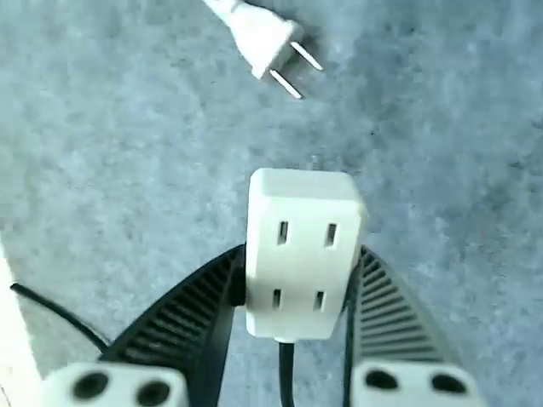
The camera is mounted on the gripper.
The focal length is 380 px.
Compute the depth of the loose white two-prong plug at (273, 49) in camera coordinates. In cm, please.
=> 14.5 cm.
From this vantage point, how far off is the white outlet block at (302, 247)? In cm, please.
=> About 11.1 cm from the camera.
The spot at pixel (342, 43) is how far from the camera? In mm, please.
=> It's about 148 mm away.
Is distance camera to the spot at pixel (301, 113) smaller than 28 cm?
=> yes
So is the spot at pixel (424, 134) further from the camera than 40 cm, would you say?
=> no
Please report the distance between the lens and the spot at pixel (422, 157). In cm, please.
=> About 15.5 cm.
